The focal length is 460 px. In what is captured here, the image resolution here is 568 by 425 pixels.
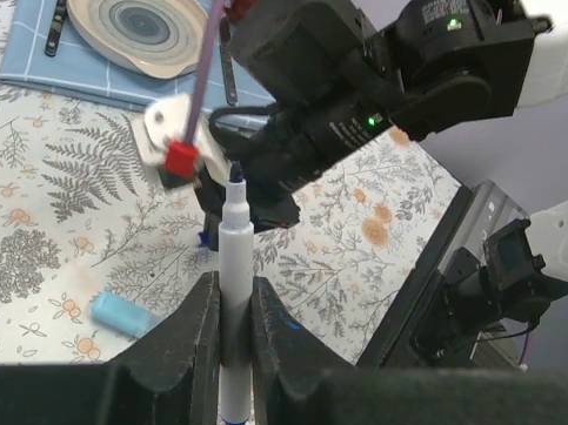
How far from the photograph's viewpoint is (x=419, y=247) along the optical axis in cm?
62.0

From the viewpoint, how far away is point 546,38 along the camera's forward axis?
26.6 centimetres

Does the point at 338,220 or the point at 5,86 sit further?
the point at 338,220

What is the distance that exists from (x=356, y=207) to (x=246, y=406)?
48.7 cm

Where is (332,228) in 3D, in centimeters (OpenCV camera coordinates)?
(5.7, 1.9, 55.9)

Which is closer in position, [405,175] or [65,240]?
[65,240]

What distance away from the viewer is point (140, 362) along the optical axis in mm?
76

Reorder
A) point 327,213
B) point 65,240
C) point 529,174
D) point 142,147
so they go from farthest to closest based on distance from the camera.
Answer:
1. point 529,174
2. point 327,213
3. point 65,240
4. point 142,147

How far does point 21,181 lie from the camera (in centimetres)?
39.9

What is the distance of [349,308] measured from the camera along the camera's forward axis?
507mm

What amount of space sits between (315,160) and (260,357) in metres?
0.259

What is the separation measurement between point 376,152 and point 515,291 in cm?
28.3

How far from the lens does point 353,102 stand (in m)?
0.306

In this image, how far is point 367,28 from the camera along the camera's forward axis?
0.301 meters

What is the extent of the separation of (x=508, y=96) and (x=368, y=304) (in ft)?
0.957

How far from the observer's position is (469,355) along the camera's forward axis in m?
0.554

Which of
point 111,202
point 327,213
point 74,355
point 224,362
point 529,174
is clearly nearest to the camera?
point 224,362

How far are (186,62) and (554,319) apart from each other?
616 mm

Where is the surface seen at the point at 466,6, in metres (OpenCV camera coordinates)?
(0.106, -0.120, 0.283)

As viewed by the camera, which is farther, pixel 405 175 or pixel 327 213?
pixel 405 175

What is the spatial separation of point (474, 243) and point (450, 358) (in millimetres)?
211

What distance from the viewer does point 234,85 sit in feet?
1.986

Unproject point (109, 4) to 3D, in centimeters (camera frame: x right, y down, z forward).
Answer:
(-21.9, -26.2, 56.7)
